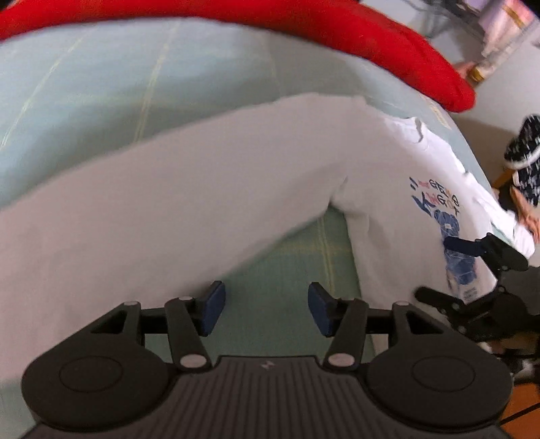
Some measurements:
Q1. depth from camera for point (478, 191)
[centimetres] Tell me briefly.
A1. Relative to the camera, point (478, 191) sits at a depth of 46 centimetres.

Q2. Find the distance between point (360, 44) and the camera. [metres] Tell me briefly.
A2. Point (360, 44) appears at a camera distance of 0.47 metres.

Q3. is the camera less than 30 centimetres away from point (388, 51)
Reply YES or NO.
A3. NO

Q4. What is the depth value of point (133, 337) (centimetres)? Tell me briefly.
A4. Seen from the camera, point (133, 337) lies at a depth of 7 centimetres.

